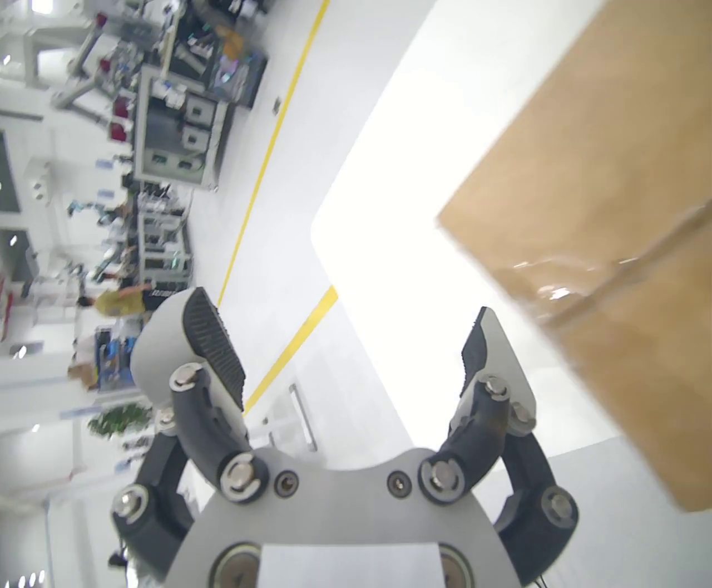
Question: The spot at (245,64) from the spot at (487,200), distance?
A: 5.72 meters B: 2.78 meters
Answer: B

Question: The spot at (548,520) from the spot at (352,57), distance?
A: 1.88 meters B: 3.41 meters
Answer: A

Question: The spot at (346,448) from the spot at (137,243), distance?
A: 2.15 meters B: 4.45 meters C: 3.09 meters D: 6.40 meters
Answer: B

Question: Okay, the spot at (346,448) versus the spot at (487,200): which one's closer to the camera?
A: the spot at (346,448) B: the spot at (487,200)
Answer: B

